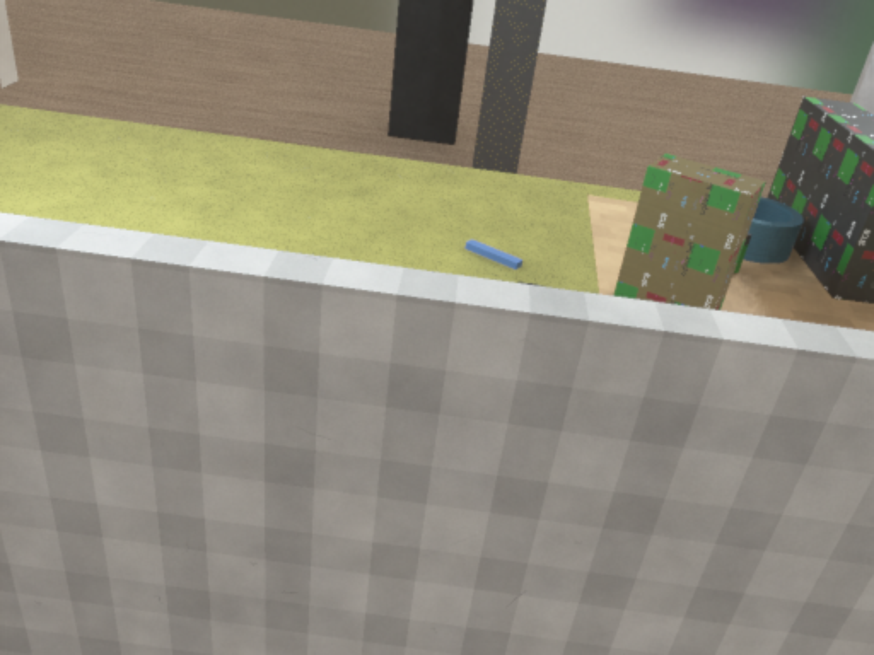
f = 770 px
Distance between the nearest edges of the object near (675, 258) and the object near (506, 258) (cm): 10.7
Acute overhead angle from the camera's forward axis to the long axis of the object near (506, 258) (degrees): 58
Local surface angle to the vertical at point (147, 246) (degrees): 90
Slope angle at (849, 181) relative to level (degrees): 90
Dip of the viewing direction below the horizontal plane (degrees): 31
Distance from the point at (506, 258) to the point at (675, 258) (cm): 18.1
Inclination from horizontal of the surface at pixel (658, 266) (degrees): 90
